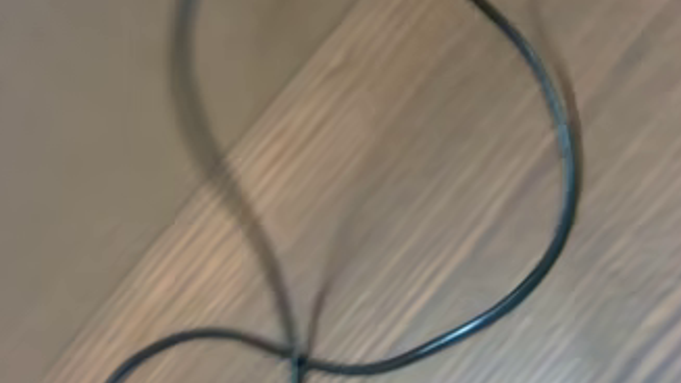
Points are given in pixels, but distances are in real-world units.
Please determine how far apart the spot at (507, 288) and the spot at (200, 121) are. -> 198 mm
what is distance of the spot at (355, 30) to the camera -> 393 mm
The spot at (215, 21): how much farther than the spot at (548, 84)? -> 48 mm
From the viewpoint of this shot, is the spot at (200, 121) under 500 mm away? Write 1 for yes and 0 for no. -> 1
